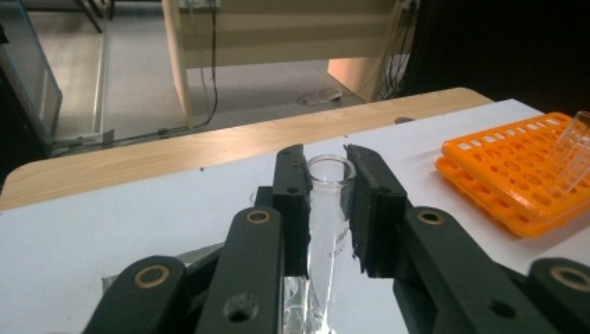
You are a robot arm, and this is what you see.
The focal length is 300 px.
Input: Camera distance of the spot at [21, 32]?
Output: Its depth is about 1.22 m.
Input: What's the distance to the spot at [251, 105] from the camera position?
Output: Looks like 1.86 m.
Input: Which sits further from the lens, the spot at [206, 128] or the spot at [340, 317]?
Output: the spot at [206, 128]
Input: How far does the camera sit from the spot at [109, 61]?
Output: It's 2.25 m away.
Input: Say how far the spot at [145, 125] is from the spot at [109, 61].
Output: Roughly 1.04 m in a straight line.
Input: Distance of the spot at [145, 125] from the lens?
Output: 1.61 m.
